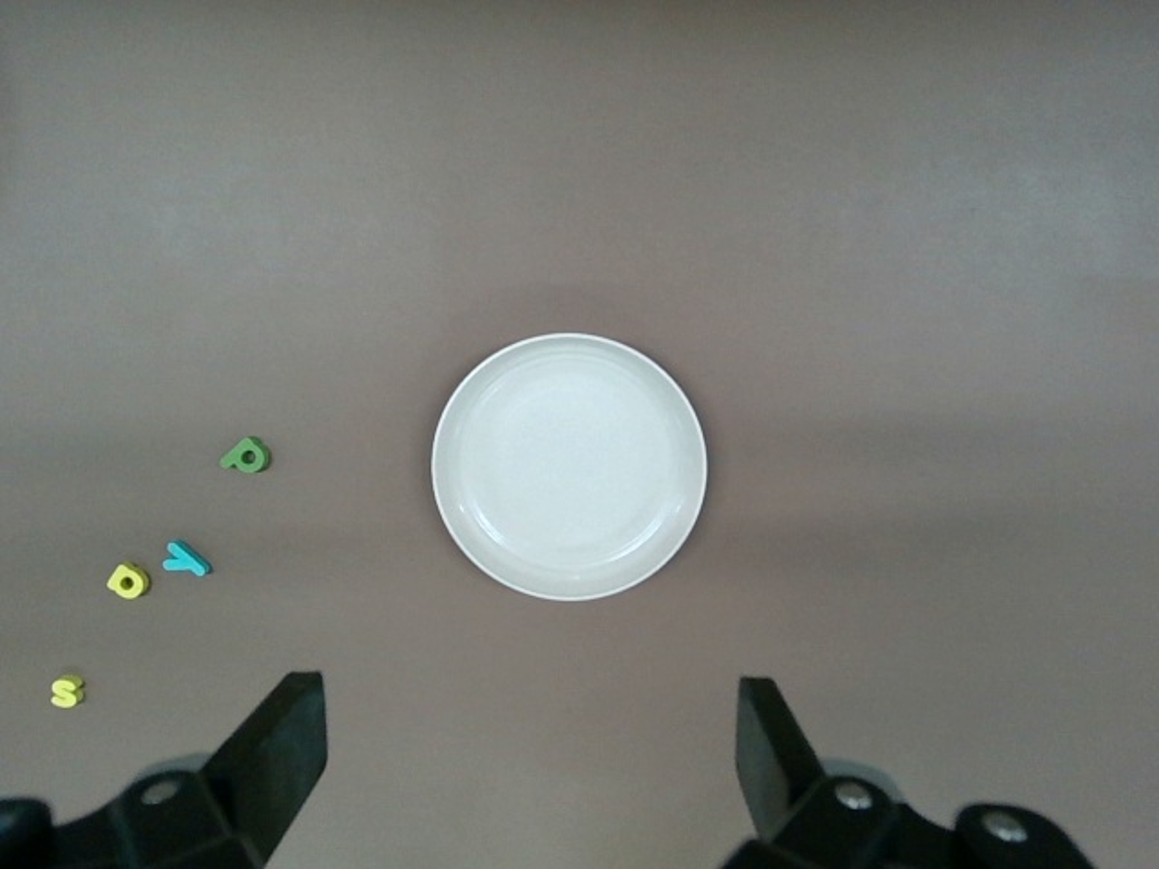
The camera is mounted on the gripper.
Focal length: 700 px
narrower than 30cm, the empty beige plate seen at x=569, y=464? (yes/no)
yes

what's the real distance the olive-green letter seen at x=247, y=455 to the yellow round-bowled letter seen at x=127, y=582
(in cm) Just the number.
14.7

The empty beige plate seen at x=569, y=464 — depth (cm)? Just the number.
52.6

